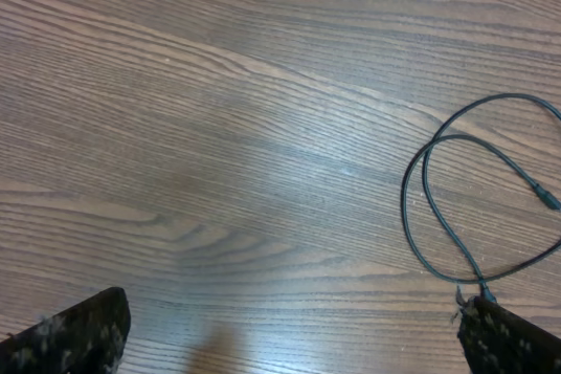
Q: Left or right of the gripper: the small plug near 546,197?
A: Right
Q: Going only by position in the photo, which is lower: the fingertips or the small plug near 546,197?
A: The fingertips
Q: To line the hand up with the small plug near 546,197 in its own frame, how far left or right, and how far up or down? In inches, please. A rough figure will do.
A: 10 inches right, then 4 inches down
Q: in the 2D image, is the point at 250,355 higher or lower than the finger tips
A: Lower
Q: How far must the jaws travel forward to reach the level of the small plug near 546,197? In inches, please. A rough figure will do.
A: About 10 inches
